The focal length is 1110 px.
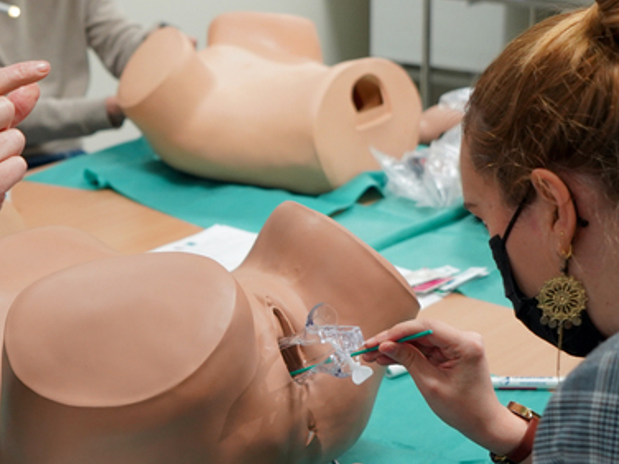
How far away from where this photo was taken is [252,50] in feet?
8.60

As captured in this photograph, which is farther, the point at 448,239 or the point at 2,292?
the point at 448,239

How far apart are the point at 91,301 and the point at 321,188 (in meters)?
1.29

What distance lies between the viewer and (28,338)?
108 centimetres

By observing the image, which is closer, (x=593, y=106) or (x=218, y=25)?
(x=593, y=106)

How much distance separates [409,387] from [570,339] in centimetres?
47

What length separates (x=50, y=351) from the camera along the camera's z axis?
1069 millimetres

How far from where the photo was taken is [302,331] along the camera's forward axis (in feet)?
4.21

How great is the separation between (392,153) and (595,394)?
5.44ft

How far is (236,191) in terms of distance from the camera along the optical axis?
93.9 inches

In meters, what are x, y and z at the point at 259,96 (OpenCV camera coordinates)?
(-0.11, -0.29, 2.41)

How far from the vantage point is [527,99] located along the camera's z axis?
100cm

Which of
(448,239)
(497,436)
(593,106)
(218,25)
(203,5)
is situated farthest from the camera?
(203,5)

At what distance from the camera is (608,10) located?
962 mm

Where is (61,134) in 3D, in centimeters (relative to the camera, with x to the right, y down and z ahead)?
(-64, -25, 281)

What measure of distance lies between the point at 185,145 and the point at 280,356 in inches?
50.1

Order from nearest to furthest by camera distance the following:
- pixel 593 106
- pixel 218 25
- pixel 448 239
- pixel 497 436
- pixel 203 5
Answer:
1. pixel 593 106
2. pixel 497 436
3. pixel 448 239
4. pixel 218 25
5. pixel 203 5

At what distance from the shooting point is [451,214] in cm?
223

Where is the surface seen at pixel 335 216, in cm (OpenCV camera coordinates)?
(5, -3, 228)

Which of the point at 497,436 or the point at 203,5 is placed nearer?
the point at 497,436

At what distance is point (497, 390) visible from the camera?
154 cm

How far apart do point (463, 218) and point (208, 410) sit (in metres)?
1.23

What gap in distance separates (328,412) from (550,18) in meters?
0.48
